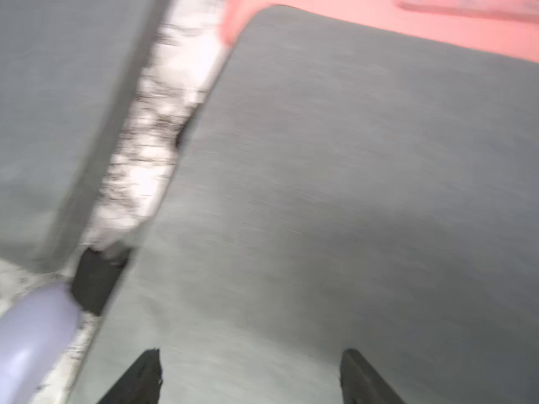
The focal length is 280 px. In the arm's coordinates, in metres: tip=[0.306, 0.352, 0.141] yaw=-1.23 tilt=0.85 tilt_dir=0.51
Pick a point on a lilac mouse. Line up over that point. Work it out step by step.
Lilac mouse: pixel (22, 347)
Where the gripper would land: (282, 355)
Gap right in the image ≈ -0.201 m
Gap up in the image ≈ 0.000 m
Image right, in the arm's axes = (cos(yaw), sin(yaw)) = (cos(-1.23), sin(-1.23)) = (0.334, -0.942)
Image up, in the arm's axes = (-sin(yaw), cos(yaw)) = (0.942, 0.334)
Move = gap right * image right + gap up * image up = -0.201 * (0.334, -0.942) + 0.000 * (0.942, 0.334) = (-0.067, 0.189) m
Target = tip + move = (0.306, 0.352) + (-0.067, 0.189) = (0.239, 0.541) m
Length of the move = sqrt((-0.067)^2 + 0.189^2) = 0.201 m
Lined up before the move (within 0.02 m)? 0.201 >= 0.02, so no
